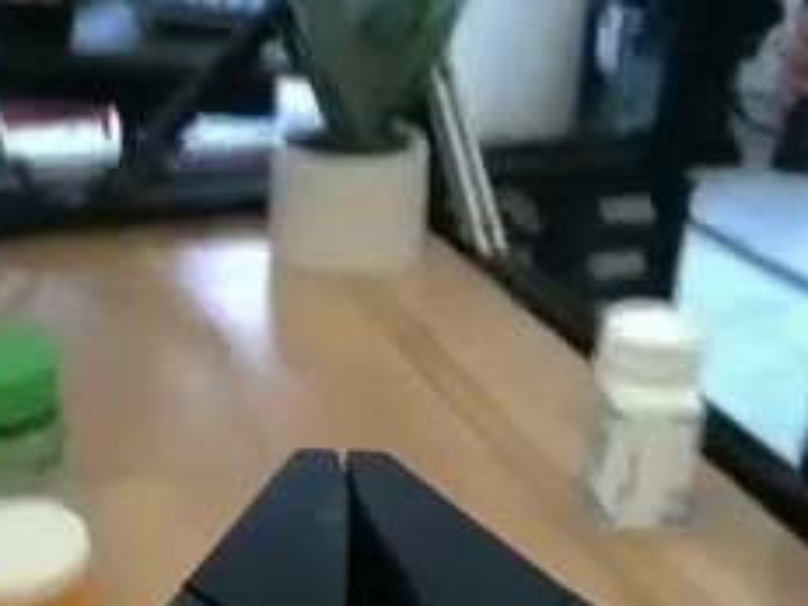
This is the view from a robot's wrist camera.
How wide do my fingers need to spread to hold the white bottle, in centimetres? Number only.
4
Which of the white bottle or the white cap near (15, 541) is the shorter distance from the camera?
white cap
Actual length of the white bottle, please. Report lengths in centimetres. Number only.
9
